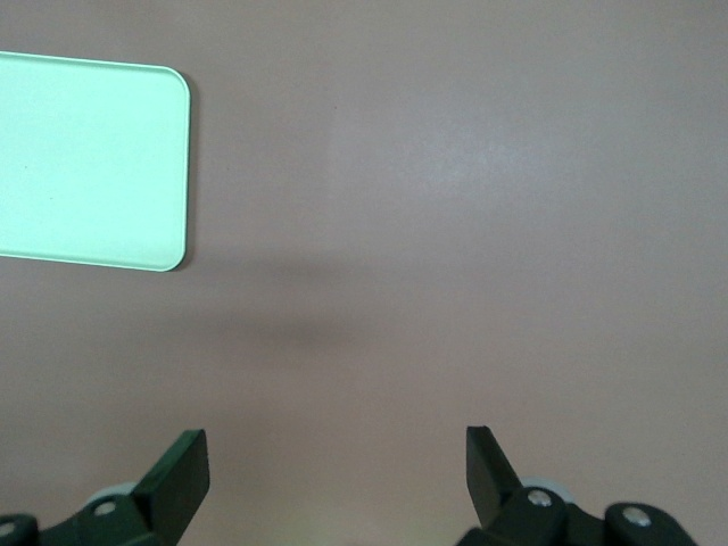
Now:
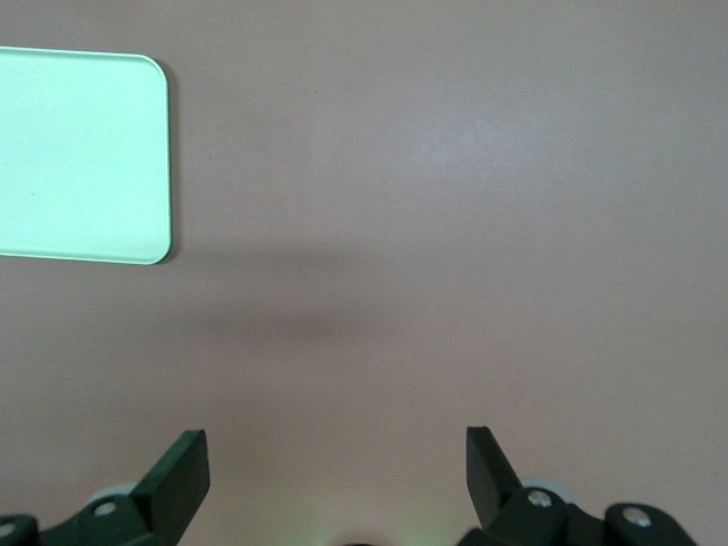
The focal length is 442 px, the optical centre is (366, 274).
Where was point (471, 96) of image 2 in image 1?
[486, 118]
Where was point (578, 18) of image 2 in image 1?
[591, 48]
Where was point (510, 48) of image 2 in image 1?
[525, 73]
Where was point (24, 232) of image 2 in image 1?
[40, 235]
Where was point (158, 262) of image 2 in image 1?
[172, 269]
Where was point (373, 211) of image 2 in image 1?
[386, 226]
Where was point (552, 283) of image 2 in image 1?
[559, 303]
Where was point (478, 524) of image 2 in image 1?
on the gripper
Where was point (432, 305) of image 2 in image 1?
[441, 320]
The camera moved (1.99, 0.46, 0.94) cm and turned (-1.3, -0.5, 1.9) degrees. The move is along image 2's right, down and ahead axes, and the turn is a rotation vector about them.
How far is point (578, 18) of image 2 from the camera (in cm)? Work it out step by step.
Same point in image 1: (591, 48)
Lens distortion: small
Without the rotation = (591, 48) rotated by (1.3, 0.5, -1.9) degrees = (591, 27)
Disparity in x = 591 - 578 = 13 px
Pixels from centre = 591 - 366 = 225 px
Depth = (focal length * move right - pixels from centre * move ahead) / disparity = (442 * 1.99 - 225 * 0.94) / 13 = (879.58 - 211.5) / 13 = 668.08 / 13 = 51.4 cm
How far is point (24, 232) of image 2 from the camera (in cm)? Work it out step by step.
Same point in image 1: (40, 235)
Lens distortion: small
Without the rotation = (40, 235) rotated by (1.3, 0.5, -1.9) degrees = (44, 236)
Disparity in x = 44 - 24 = 20 px
Pixels from centre = 44 - 366 = -322 px
Depth = (focal length * move right - pixels from centre * move ahead) / disparity = (442 * 1.99 - (-322) * 0.94) / 20 = (879.58 - (-302.68)) / 20 = 1182.26 / 20 = 59.1 cm
